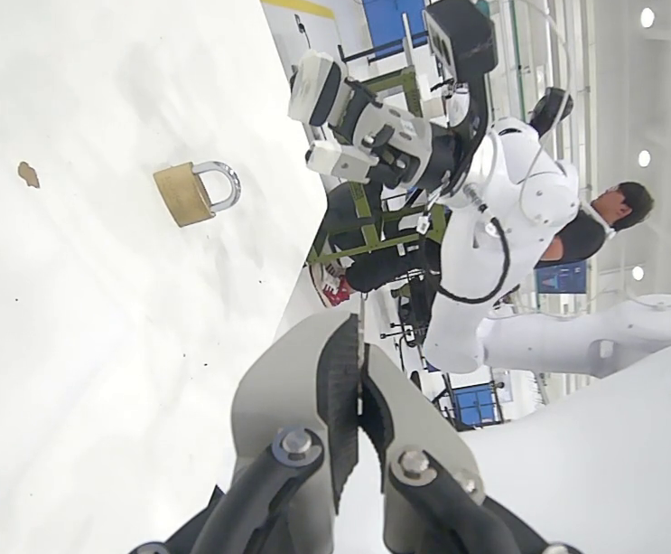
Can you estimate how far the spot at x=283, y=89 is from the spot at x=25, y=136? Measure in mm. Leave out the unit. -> 517
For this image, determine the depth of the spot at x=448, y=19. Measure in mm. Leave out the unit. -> 321
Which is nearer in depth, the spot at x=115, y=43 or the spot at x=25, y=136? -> spot at x=25, y=136
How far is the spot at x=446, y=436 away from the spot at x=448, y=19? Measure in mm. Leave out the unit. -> 318
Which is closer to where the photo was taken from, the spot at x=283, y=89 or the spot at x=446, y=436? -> spot at x=446, y=436
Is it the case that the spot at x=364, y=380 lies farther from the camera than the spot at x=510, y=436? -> no
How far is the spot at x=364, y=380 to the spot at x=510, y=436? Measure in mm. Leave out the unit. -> 384
